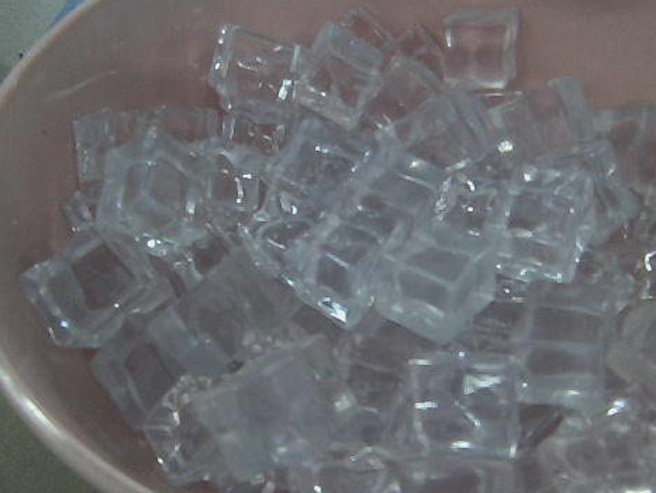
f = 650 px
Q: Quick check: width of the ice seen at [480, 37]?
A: 2.3 centimetres
